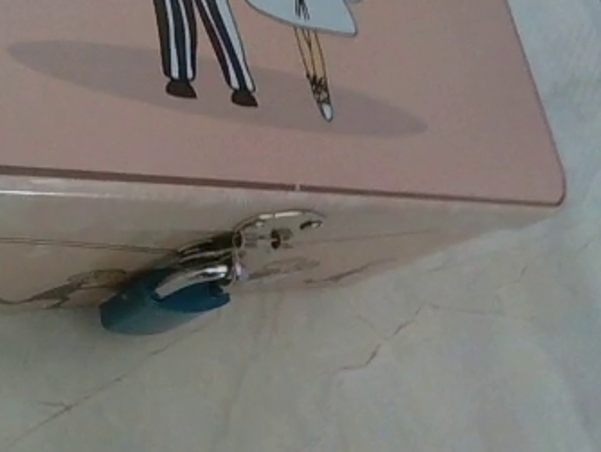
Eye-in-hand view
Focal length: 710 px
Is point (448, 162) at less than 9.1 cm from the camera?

No

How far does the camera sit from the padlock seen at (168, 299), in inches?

~6.4 in

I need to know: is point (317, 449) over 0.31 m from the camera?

No

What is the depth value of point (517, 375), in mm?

~335 mm

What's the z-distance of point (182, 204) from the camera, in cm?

~12.1 cm

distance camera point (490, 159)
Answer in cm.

~19.7 cm

